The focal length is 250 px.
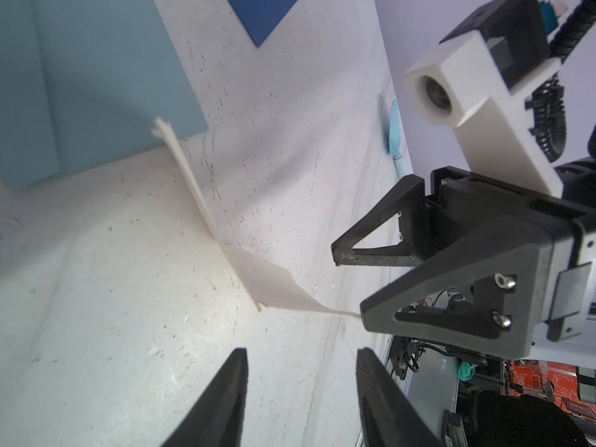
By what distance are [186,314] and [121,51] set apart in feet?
0.52

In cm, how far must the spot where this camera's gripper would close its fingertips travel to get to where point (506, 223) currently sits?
10.3

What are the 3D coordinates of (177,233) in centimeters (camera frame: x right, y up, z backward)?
(-8.1, -0.6, -17.1)

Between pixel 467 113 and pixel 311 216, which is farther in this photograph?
pixel 311 216

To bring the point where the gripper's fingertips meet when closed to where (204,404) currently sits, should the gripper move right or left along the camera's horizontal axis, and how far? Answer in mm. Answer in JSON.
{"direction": "left", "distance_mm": 28}

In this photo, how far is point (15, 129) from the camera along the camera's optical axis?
118 millimetres

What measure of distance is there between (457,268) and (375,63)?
444 mm

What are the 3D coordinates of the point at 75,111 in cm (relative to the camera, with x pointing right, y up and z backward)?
(-11.6, 5.5, -13.4)

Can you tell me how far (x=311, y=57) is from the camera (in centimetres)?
29.7

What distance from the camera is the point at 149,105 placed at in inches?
6.33

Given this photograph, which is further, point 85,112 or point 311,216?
point 311,216

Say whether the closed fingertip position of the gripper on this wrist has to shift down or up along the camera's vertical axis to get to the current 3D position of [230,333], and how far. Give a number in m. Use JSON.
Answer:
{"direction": "down", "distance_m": 0.031}

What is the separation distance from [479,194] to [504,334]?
66 millimetres

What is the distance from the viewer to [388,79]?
0.49 meters

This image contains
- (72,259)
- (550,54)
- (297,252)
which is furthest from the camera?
(297,252)

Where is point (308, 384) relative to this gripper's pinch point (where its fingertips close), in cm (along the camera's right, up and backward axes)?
(0.8, -10.8, -16.9)

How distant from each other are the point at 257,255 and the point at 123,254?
99mm

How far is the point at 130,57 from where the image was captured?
15.4 centimetres

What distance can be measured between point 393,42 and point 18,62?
57.2 centimetres

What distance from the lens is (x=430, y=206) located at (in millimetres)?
177

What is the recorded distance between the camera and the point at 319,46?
1.016 ft

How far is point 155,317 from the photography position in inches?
6.27

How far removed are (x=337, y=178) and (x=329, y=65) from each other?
14.0 cm

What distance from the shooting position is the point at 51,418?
12.4cm

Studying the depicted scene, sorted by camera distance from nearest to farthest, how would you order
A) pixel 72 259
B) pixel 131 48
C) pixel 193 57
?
1. pixel 72 259
2. pixel 131 48
3. pixel 193 57

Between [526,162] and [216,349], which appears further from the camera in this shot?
[216,349]

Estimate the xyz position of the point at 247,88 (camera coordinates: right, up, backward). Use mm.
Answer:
(-44, 111, -222)
